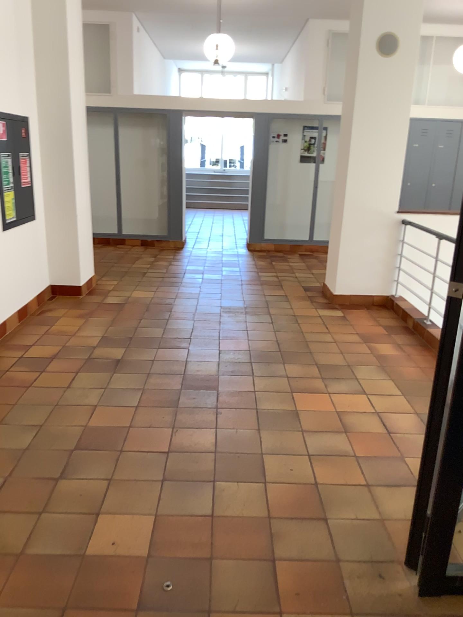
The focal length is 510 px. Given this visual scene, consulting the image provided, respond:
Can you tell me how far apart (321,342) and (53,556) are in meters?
2.92

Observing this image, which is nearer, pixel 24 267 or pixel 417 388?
pixel 417 388

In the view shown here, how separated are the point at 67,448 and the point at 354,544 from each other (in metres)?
1.56

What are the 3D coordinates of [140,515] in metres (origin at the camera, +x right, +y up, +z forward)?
(-0.40, -0.95, 2.28)

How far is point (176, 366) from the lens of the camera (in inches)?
153

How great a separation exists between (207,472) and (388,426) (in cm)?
118

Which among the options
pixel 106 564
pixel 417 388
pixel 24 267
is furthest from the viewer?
pixel 24 267

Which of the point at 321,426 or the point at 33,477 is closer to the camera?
the point at 33,477

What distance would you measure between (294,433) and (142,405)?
0.99 metres

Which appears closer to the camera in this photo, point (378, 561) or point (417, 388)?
point (378, 561)

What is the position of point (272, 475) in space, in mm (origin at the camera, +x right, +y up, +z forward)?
(214, -883, 2607)

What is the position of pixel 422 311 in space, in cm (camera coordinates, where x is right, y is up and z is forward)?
(179, -9, 478)

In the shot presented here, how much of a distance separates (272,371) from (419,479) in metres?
1.98

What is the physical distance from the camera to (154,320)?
4887mm

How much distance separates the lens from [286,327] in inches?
189

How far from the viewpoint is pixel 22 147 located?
457 centimetres

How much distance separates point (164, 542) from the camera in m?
2.13

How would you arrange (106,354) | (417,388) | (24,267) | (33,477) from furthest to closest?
(24,267) → (106,354) → (417,388) → (33,477)

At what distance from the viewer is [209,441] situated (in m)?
2.90

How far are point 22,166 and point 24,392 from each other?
2.22 meters

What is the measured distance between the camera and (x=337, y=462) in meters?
2.72

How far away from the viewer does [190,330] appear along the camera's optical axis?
4.66m

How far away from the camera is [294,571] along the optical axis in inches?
78.9
